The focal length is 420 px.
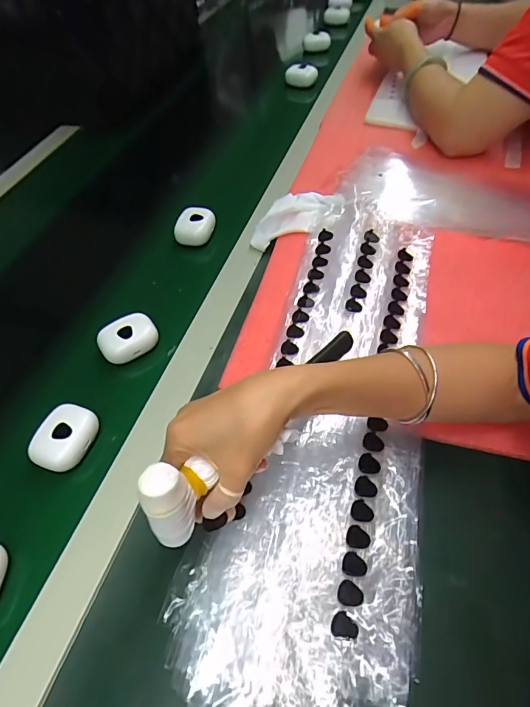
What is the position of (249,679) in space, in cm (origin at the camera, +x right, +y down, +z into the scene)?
(-1.0, 21.0, 27.4)

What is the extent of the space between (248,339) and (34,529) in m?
0.25

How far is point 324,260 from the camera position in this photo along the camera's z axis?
1.530 ft

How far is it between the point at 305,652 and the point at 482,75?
0.66m

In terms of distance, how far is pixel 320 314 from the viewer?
432 mm

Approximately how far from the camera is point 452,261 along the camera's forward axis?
47.5cm

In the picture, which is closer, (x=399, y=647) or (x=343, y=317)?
(x=399, y=647)

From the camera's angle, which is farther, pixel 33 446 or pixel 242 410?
pixel 33 446

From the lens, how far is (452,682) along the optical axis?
27.5 cm

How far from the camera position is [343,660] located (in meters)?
0.28

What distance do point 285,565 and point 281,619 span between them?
0.112ft

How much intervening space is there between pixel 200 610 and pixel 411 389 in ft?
0.70

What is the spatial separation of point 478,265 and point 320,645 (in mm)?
406

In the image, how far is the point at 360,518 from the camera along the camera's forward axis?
0.33 m

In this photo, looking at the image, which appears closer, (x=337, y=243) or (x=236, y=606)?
(x=236, y=606)

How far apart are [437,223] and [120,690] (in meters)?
0.54

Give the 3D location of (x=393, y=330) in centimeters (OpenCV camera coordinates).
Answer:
(12.8, -2.3, 42.3)

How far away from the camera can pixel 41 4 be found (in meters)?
0.64

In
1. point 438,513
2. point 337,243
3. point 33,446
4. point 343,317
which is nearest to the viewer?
point 438,513

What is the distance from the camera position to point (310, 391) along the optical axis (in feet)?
0.87

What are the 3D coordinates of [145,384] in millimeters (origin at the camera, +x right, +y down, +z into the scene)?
(-125, 33, 444)

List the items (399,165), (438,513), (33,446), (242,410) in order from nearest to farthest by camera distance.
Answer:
(242,410), (438,513), (33,446), (399,165)

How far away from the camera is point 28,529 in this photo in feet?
1.17
